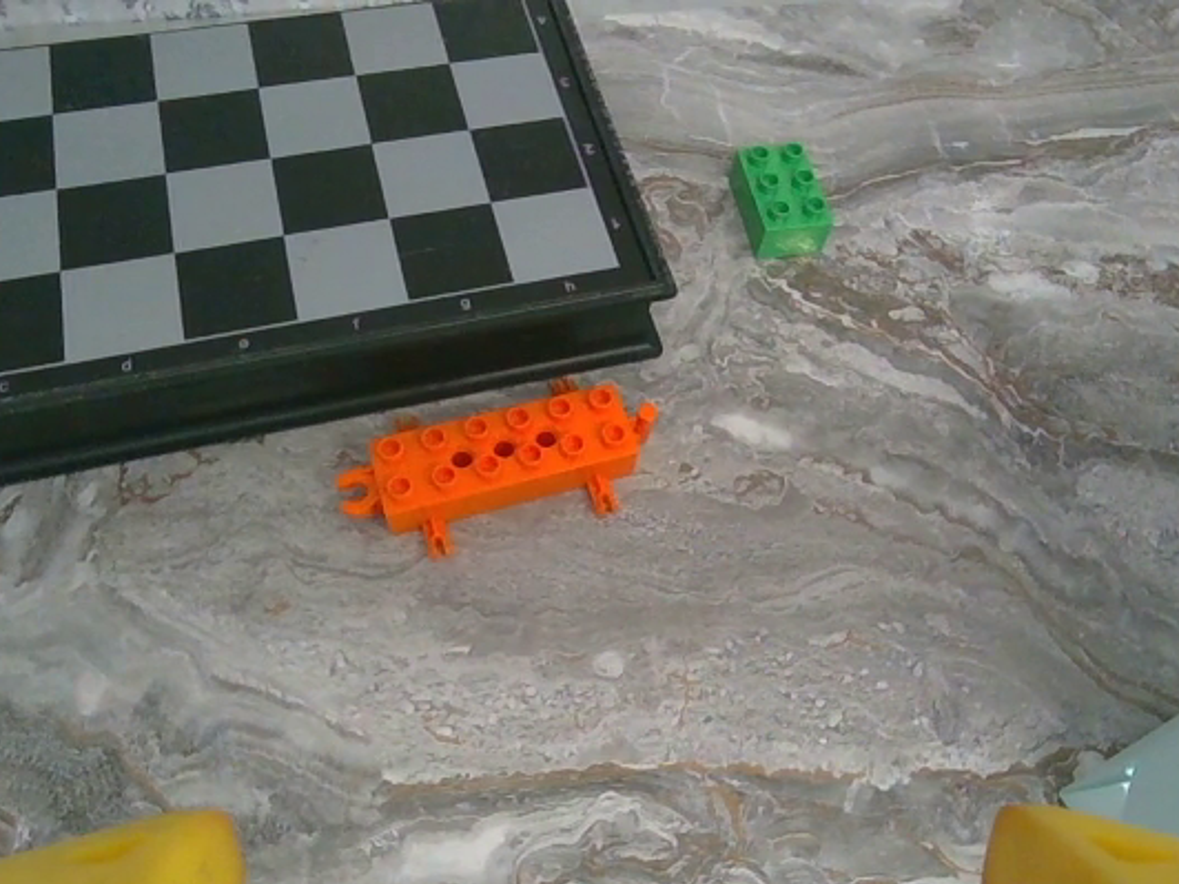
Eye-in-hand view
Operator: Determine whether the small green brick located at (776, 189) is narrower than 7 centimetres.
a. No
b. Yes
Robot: b.
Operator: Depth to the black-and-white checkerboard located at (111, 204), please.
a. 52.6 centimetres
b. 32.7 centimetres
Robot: b.
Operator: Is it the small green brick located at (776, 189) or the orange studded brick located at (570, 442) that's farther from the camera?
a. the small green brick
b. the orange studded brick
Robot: a.
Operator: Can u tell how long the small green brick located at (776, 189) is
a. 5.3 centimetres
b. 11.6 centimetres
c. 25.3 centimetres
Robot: a.
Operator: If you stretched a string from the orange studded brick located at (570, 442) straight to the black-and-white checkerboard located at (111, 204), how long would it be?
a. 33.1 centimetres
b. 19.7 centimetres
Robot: b.
